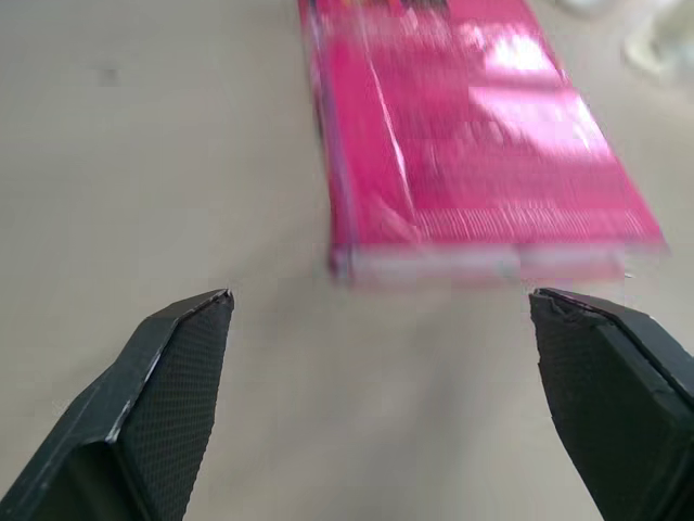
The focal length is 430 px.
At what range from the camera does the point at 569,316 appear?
0.270 ft

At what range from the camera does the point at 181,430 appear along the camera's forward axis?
7.1 centimetres

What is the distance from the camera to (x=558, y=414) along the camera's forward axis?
3.34 inches

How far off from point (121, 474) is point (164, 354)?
0.058 feet

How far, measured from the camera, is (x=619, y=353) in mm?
67

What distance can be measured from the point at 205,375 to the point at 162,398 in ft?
0.057

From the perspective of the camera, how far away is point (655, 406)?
0.060 m

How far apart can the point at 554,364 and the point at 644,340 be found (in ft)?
0.076

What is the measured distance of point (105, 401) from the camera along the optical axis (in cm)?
6.0

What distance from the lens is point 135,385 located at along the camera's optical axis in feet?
0.203

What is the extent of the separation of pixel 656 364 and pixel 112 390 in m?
0.081

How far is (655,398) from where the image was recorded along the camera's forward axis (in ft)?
0.198

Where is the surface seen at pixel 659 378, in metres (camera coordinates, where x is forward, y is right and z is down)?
(0.062, 0.047, 0.017)

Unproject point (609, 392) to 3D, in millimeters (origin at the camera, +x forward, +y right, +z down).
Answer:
(69, 44, 22)

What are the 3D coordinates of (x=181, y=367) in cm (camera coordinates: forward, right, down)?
(7.2, -2.7, 1.8)

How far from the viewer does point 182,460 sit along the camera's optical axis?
0.071 meters
